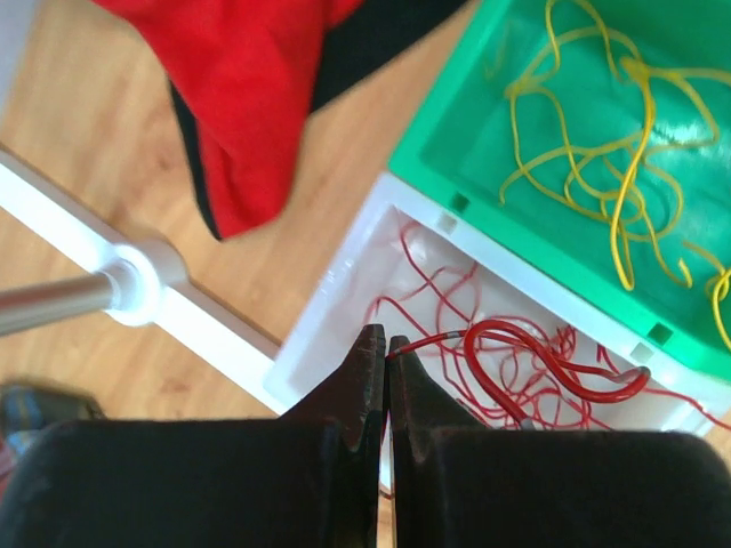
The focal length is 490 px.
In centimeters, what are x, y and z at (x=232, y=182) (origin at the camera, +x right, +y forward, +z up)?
(-7.6, 28.9, 5.3)

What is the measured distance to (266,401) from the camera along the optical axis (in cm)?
31.0

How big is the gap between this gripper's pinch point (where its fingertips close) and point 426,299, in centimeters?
13.6

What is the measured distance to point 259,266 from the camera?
325mm

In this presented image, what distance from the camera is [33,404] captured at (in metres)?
0.394

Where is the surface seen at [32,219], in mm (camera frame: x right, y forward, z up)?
(-239, 364, 39)

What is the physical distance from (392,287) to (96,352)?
25.3cm

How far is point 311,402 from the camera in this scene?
8.9cm

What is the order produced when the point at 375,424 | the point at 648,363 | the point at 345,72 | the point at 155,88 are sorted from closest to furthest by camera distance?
the point at 375,424
the point at 648,363
the point at 345,72
the point at 155,88

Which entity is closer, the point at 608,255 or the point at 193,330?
the point at 608,255

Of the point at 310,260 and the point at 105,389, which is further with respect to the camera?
the point at 105,389

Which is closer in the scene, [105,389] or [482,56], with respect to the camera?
[482,56]

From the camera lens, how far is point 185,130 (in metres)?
0.322

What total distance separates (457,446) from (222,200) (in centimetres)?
27.8

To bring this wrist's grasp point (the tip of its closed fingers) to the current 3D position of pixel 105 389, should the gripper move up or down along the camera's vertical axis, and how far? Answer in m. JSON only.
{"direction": "down", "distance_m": 0.070}

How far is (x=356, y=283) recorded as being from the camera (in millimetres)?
227

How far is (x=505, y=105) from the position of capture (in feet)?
0.826

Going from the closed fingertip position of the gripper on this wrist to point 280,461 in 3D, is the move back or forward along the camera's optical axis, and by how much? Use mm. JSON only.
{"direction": "back", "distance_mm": 116}

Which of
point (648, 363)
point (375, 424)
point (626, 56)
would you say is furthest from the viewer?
point (626, 56)

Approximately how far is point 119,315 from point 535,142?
0.927 feet

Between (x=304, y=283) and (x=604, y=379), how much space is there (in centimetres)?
18.2

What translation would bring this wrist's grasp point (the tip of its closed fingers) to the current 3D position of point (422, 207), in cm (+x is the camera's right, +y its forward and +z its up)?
(1.6, 5.2, 4.7)

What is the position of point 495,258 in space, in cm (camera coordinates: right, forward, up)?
(5.1, 19.3, 0.6)

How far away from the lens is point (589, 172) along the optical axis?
24.2 centimetres

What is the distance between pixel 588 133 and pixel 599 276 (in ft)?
0.318

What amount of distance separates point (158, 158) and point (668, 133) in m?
0.310

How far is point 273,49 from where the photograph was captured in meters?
0.259
